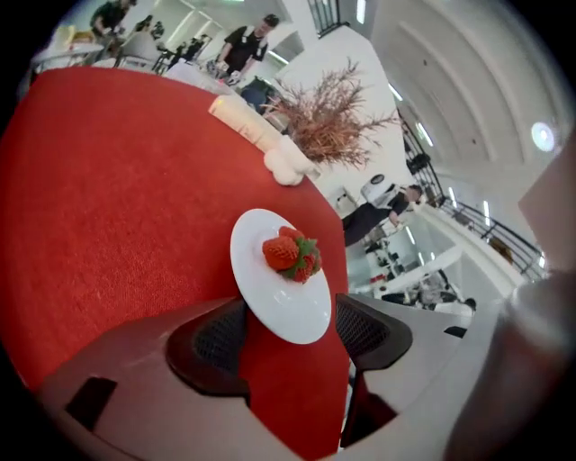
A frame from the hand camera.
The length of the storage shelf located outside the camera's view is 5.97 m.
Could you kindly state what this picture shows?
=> The picture shows a gripper reaching toward a white plate of strawberries on a red surface in a bright room with people in the background.
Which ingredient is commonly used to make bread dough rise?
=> Yeast is commonly used to make bread dough rise.
From this vantage point, how far off is the spot at (261, 312)? (in mm) Digits only.
=> 103
What distance separates the spot at (240, 317) from the camera? (in mm) Digits only.
=> 77
How far does the camera sit from the plate located at (271, 289)? (in mm) Digits only.
=> 109
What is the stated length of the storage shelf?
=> The stated length of the storage shelf is 5.97 m.
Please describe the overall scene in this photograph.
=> A gripper with two dark-padded fingers is positioned over a red surface, where a white plate holds red strawberries with green leaves. Behind the plate are some pale objects and a reddish-brown, branching plant-like decoration. Several people in dark clothing are visible in the background of a bright indoor space with white walls and ceiling lights.
